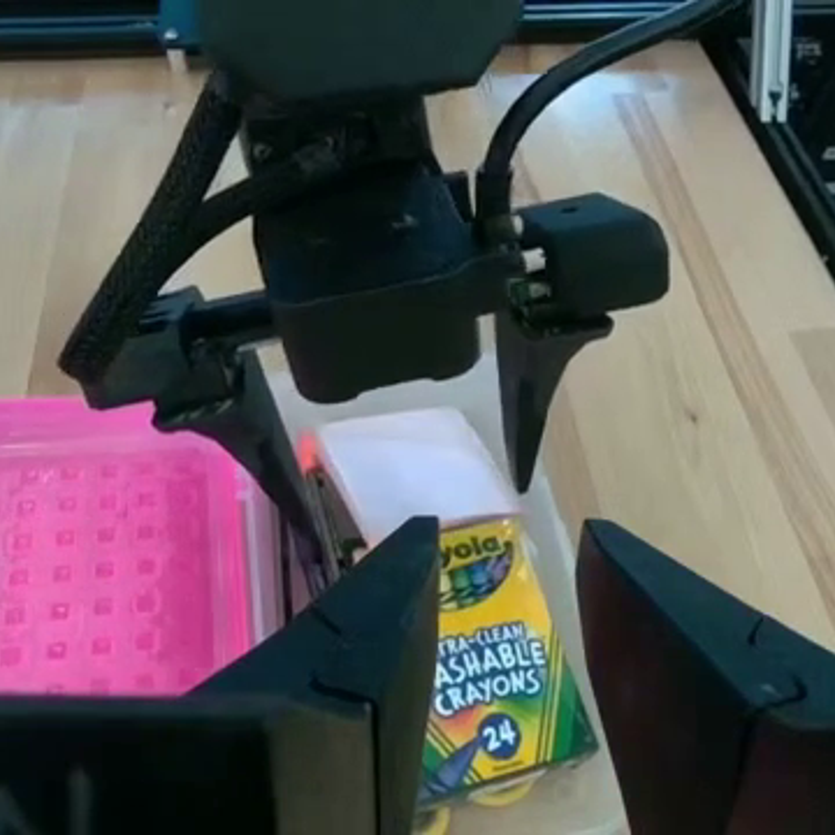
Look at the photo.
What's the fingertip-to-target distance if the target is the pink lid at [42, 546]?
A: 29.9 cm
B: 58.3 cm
A
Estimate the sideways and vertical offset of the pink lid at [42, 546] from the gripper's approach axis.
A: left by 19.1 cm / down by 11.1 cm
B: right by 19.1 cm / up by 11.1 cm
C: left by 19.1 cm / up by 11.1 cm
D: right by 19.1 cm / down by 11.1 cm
A
